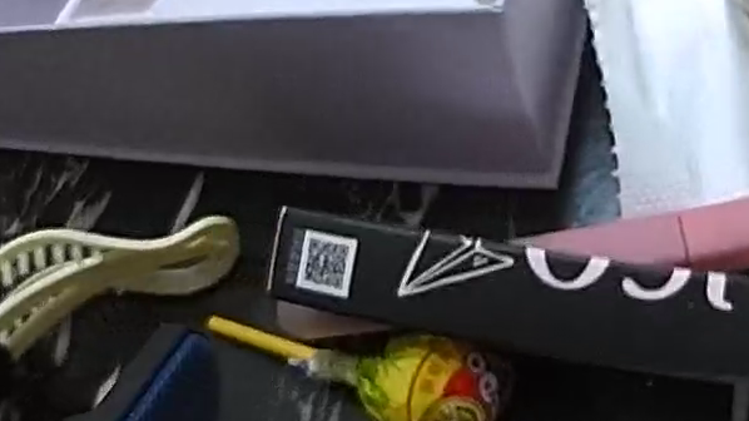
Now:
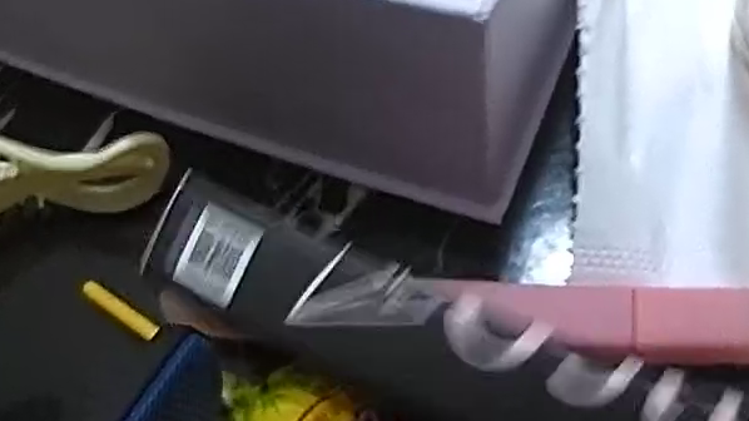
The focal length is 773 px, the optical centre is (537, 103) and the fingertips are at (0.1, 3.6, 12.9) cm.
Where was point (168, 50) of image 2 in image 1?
[234, 108]
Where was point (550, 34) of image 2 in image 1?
[563, 18]
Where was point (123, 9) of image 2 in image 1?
[194, 78]
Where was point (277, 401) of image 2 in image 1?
[396, 361]
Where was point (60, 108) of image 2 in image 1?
[151, 182]
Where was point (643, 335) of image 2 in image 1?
[694, 249]
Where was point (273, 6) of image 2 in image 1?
[319, 46]
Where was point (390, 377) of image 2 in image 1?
[485, 329]
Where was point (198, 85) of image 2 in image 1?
[269, 132]
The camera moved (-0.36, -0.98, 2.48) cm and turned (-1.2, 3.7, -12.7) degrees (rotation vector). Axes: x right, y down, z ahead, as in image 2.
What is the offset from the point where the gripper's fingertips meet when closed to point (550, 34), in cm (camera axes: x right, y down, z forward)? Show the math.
Match in image 1: (563, 18)
Lens distortion: small
Corrected for the turn = (563, 18) rotated by (1.2, -3.7, 12.7) degrees = (533, 4)
Parallax in y = 4 - 34 = -30 px
Pixels from centre = 4 - 103 = -99 px
Depth = (focal length * move down - pixels from centre * move ahead) / parallax = (773 * (-0.98) - (-99) * 2.48) / (-30) = (-757.54 - (-245.52)) / (-30) = -512.02 / (-30) = 17.1 cm
Right of the camera = (x - centre x) * depth / focal length = (550 - 537) * 17.1 / 773 = 0.3 cm
Down from the camera = (y - centre y) * depth / focal length = (34 - 103) * 17.1 / 773 = -1.5 cm
Offset = (right, down, depth) - fingertips = (0.3, -1.5, 17.1) - (0.1, 3.6, 12.9) = (0.2, -5.1, 4.2) cm
Between the fingers? no
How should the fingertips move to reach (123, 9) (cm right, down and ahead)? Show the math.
Match in image 1: (194, 78)
Lens distortion: noticeable, but triangulation still works here
Corrected for the turn = (194, 78) rotated by (1.2, -3.7, 12.7) degrees = (148, -22)
Parallax in y = -22 - 9 = -31 px
Pixels from centre = -22 - 103 = -125 px
Depth = (focal length * move down - pixels from centre * move ahead) / parallax = (773 * (-0.98) - (-125) * 2.48) / (-31) = (-757.54 - (-310)) / (-31) = -447.54 / (-31) = 14.4 cm
Right of the camera ≈ -8.6 cm
Down from the camera ≈ -2.0 cm
Offset = (right, down, depth) - fingertips = (-8.6, -2.0, 14.4) - (0.1, 3.6, 12.9) = (-8.7, -5.6, 1.5) cm
Between the fingers? no
